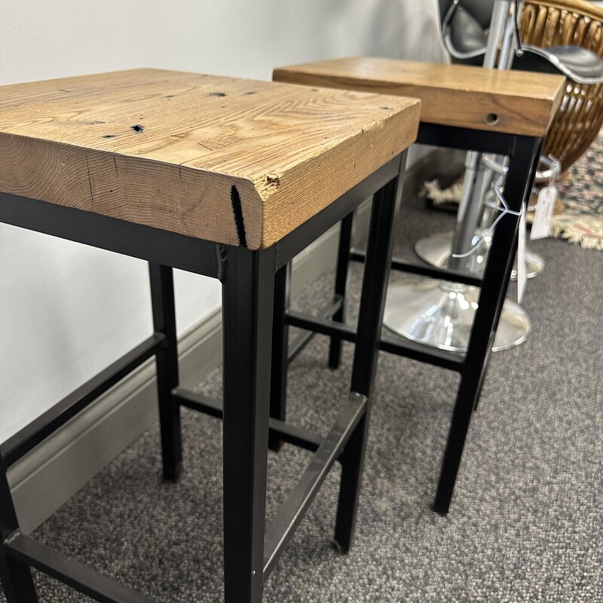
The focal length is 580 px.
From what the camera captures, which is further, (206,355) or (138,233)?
(206,355)

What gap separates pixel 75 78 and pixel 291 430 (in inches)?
19.6

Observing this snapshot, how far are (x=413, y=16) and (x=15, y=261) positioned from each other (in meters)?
1.72

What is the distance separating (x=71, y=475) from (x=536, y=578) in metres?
0.72

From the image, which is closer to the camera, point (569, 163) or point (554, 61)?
point (554, 61)

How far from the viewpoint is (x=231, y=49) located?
1100 mm

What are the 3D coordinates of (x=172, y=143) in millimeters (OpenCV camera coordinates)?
(-89, -110, 400)

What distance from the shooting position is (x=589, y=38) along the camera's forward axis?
173cm

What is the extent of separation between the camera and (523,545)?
891mm

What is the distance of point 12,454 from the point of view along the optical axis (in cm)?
62

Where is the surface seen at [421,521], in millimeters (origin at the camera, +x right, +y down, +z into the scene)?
(193, 354, 924)

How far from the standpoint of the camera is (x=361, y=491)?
3.21 feet

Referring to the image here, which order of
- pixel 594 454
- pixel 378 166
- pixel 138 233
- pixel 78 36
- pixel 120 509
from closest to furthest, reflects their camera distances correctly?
pixel 138 233, pixel 378 166, pixel 78 36, pixel 120 509, pixel 594 454

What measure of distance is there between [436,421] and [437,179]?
159 cm

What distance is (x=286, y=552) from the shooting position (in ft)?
2.80

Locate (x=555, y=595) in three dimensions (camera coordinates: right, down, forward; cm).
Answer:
(36, 42, 81)

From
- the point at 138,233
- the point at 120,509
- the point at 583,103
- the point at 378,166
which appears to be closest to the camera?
the point at 138,233

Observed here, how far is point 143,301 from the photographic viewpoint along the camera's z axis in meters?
1.02

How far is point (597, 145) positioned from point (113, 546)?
331cm

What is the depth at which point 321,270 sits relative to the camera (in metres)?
1.71

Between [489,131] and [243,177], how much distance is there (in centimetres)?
50

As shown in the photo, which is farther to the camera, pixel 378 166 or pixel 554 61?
pixel 554 61

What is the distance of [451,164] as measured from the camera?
2.67 metres
